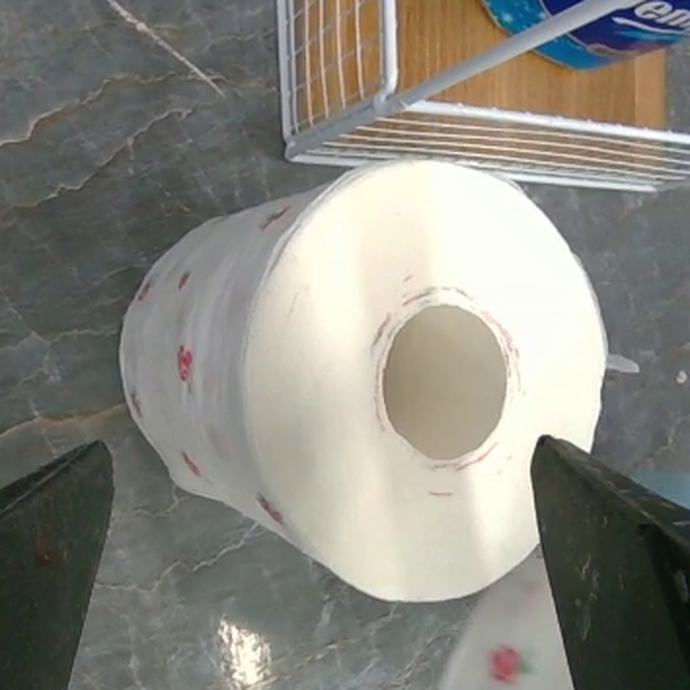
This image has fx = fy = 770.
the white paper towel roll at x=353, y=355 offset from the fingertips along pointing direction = 3.2 cm
